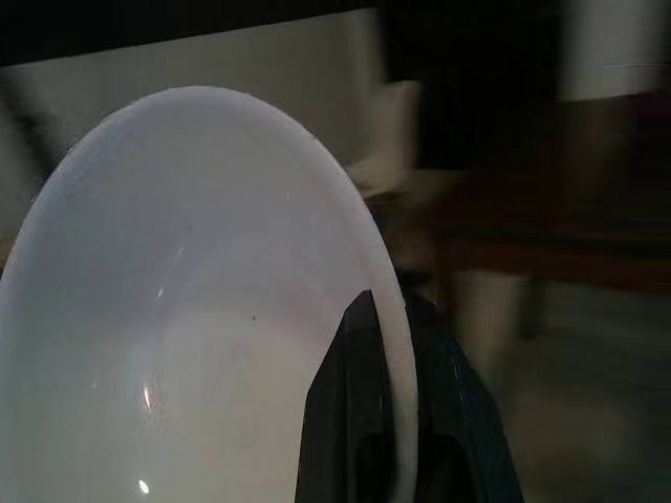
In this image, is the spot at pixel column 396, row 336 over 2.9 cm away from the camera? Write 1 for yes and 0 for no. 1
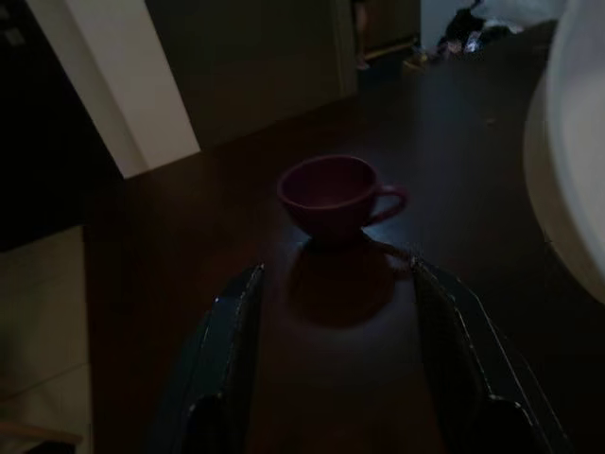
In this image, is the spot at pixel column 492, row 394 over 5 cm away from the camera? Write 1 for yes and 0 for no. 1
